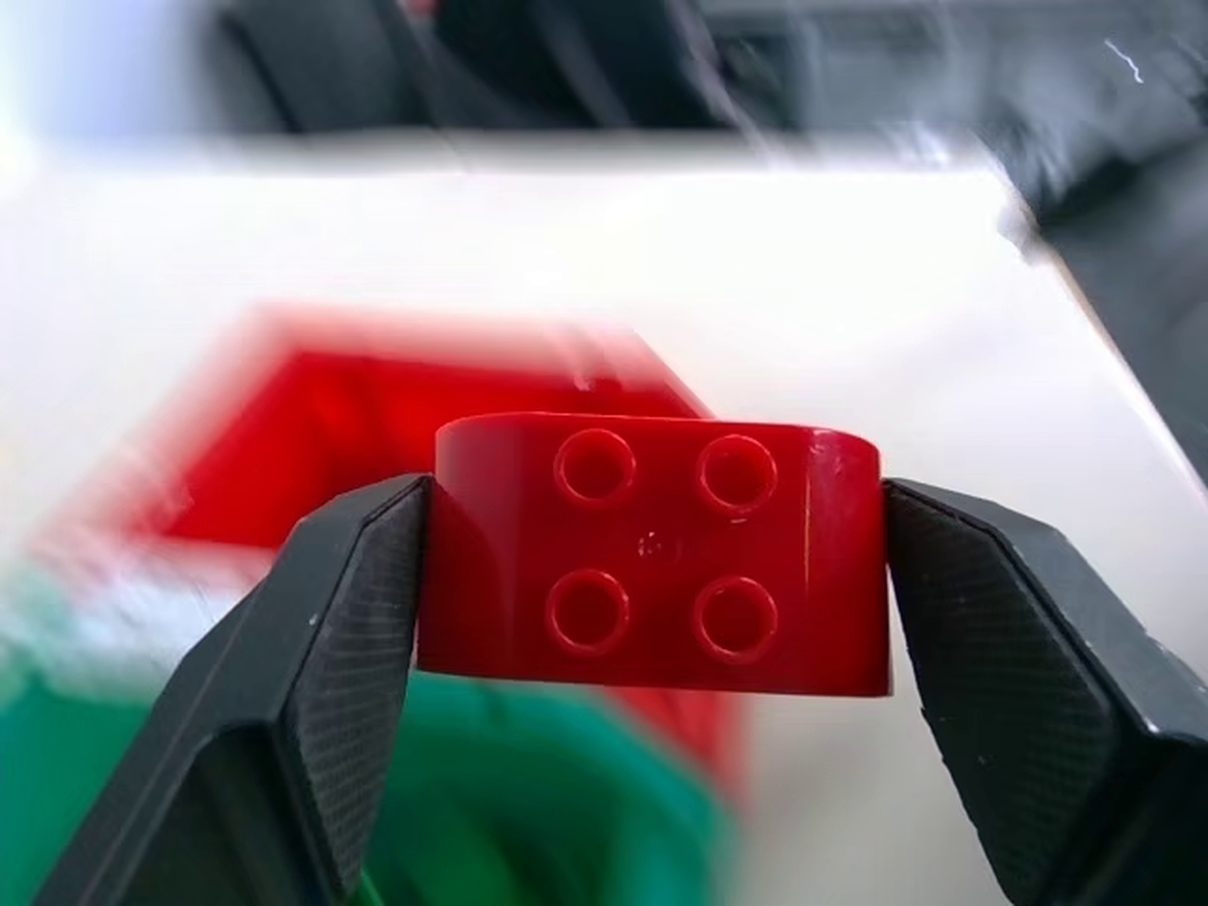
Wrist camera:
width check, the red block at (x=618, y=552) vs 2 centimetres: is it wider
Options: No | Yes
Yes
The length of the red block at (x=618, y=552) is what?
Options: 2.9 centimetres | 5.7 centimetres | 1.4 centimetres | 11.3 centimetres
5.7 centimetres
